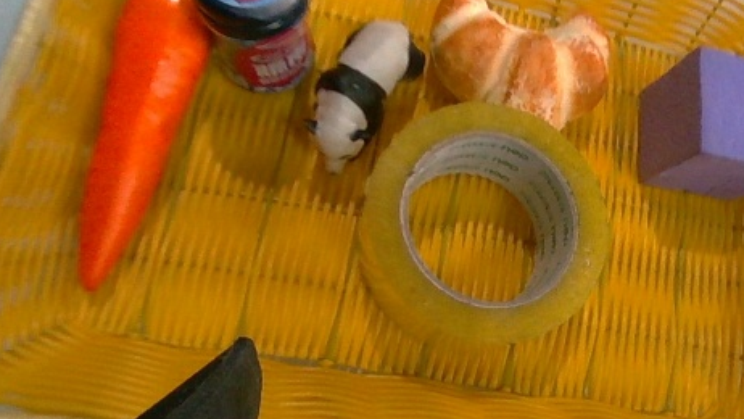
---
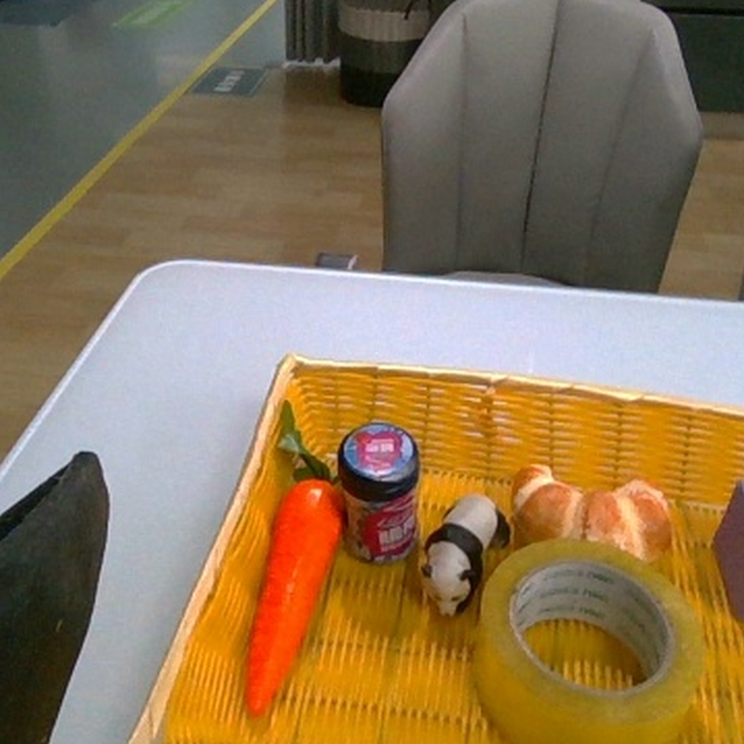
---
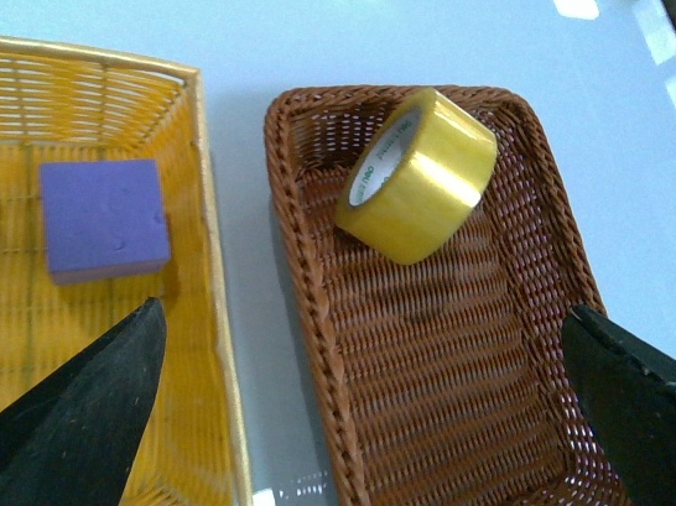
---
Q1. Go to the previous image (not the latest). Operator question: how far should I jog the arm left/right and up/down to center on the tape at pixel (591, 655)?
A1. Aiming the tool tip at the tape at pixel (591, 655) without moving forward requires 12.4 centimetres to the right and 32.6 centimetres down.

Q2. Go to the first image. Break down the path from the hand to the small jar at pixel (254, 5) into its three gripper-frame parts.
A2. In the tool frame, the small jar at pixel (254, 5) is offset from the fingertips by 8.5 centimetres to the left, 2.1 centimetres up and 18.1 centimetres forward.

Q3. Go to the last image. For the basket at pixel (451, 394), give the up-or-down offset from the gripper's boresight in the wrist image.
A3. Measured in the wrist cam image, the basket at pixel (451, 394)'s vertical distance from the end effector's aim line is 23.3 centimetres down.

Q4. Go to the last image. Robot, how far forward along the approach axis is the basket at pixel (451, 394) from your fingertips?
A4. The remaining forward travel before the fingers are even with the basket at pixel (451, 394) is 17.7 centimetres.

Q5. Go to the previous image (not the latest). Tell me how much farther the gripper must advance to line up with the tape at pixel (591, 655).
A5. The gripper's remaining advance to be level with the tape at pixel (591, 655) is 22.5 centimetres.

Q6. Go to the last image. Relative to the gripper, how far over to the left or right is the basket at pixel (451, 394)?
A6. For the fingers to line up with the basket at pixel (451, 394), the hand should shift 9.6 centimetres to the right.

